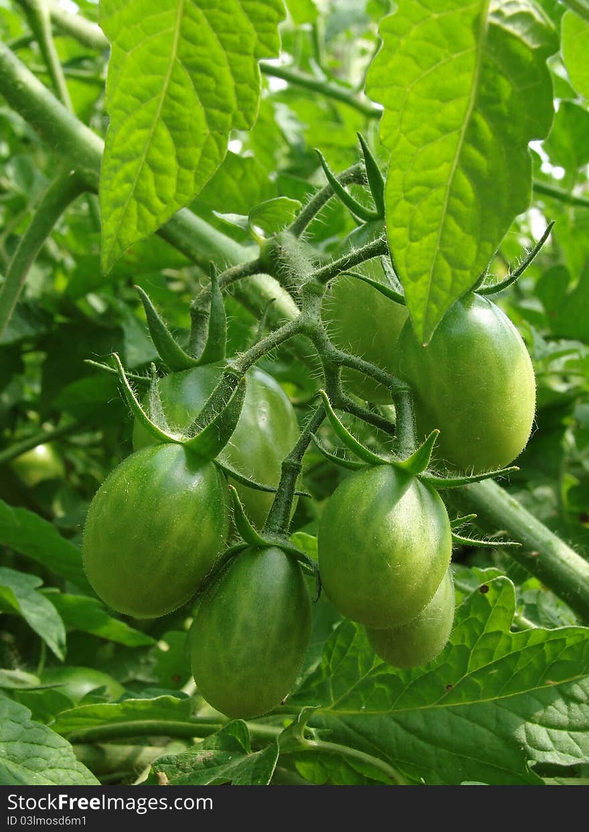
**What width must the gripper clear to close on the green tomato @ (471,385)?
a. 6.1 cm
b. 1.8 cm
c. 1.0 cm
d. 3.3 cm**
d. 3.3 cm

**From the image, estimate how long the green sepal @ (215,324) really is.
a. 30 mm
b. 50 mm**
a. 30 mm

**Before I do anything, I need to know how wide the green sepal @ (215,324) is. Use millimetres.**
5 mm.

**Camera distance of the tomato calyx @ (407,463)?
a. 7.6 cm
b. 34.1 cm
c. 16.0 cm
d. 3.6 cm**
b. 34.1 cm

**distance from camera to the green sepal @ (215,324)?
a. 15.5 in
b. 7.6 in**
a. 15.5 in

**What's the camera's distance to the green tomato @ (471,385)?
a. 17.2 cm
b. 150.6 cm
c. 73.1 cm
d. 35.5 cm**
d. 35.5 cm

